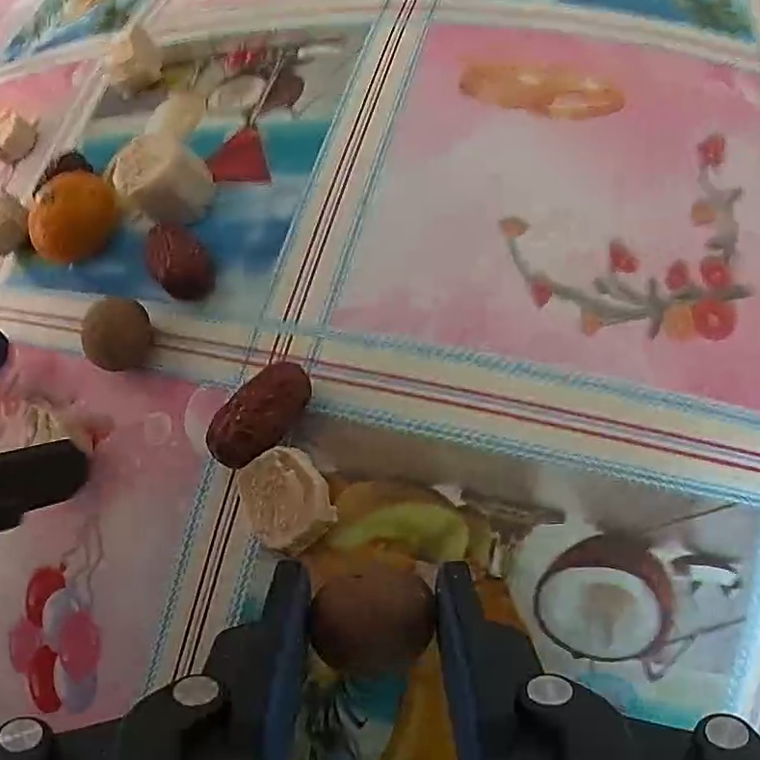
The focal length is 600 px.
Sharing only one half of the picture, right or left, which half would mostly show the date?
1: right
2: left
2: left
Would turning the camera left swing it toward or away from the date?
1: toward
2: away from
1: toward
